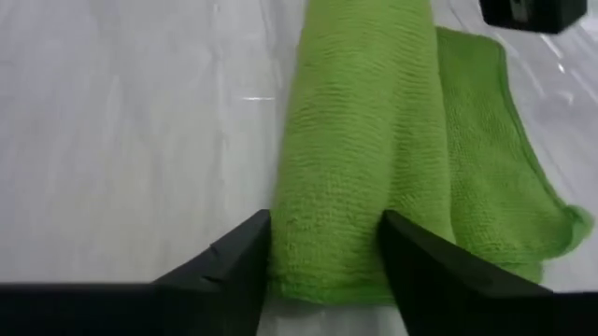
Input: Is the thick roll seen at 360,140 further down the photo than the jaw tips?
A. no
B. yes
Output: A
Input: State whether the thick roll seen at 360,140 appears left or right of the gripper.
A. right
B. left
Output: A
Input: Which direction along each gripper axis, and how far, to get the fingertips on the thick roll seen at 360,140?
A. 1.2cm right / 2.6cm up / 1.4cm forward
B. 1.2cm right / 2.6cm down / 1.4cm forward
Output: A
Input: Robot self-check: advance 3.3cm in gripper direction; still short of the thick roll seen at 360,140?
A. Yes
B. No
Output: B
